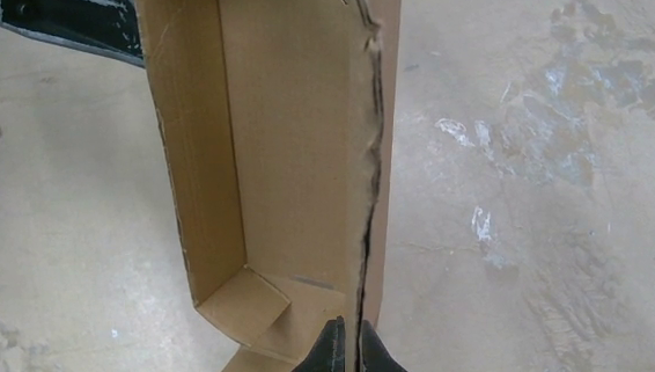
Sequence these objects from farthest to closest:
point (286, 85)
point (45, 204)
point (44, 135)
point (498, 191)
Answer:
point (44, 135) → point (45, 204) → point (498, 191) → point (286, 85)

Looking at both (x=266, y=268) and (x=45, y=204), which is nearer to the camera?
(x=266, y=268)

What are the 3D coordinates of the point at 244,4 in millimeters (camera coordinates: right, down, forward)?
(-36, -79, 228)

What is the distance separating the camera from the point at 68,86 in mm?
440

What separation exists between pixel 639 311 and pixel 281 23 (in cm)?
27.2

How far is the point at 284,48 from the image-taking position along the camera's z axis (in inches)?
8.99

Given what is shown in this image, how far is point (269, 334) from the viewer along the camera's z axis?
29.4 centimetres

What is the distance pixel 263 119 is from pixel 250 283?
0.096 meters

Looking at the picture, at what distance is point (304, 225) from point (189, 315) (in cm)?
13.4

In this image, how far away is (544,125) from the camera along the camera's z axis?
0.362 meters

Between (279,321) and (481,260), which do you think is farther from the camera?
(481,260)

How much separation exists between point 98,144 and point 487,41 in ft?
1.045

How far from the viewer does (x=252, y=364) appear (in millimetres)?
301

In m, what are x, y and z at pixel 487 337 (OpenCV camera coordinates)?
(0.102, 0.096, 0.306)

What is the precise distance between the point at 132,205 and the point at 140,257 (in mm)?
43

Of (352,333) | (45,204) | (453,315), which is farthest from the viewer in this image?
(45,204)

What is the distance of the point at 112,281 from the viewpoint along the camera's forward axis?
359 millimetres

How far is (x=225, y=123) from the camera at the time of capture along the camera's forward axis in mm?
254

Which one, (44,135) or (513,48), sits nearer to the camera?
(513,48)

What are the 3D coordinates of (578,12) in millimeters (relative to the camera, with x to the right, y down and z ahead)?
(201, -139, 401)

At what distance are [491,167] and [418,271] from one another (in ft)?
0.306

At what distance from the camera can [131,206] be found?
0.382 m

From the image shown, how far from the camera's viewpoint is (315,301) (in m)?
0.273
